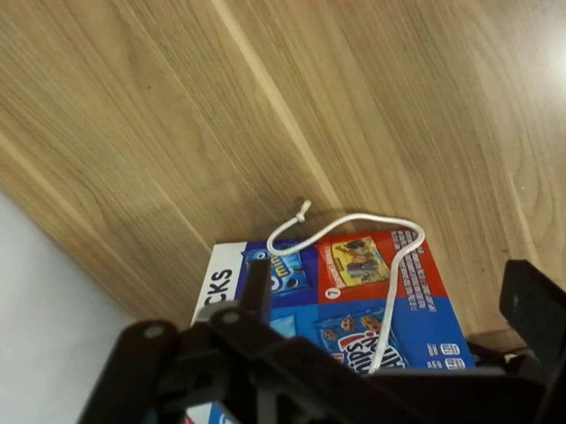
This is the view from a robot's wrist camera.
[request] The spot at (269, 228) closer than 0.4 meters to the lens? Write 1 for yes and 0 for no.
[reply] 0
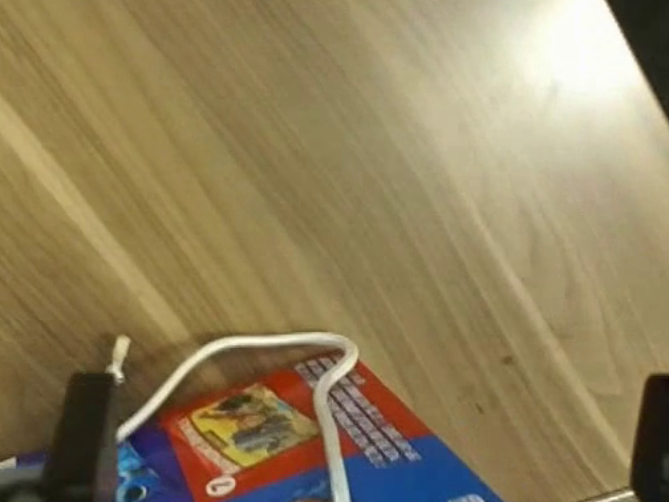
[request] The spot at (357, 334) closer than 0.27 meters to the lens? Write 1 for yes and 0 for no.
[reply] 0
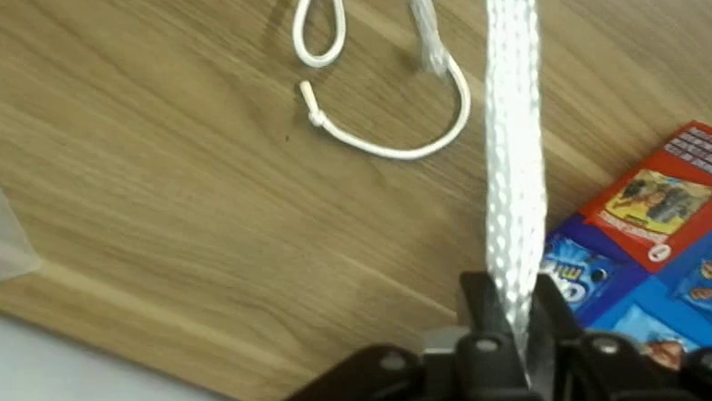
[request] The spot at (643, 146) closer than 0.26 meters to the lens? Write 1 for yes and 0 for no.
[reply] 0
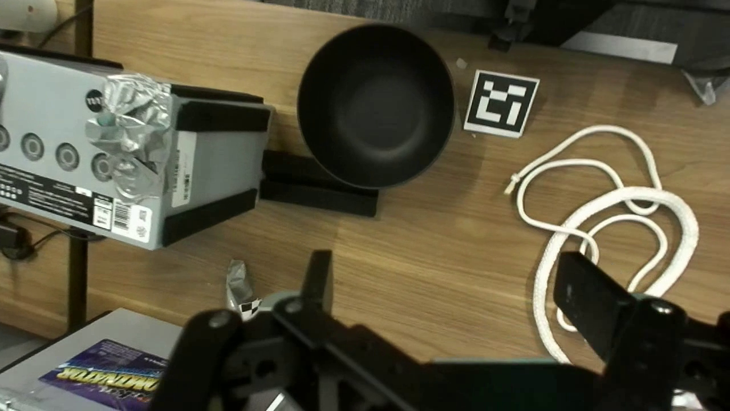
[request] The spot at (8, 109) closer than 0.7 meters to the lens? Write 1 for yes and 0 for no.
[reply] 1
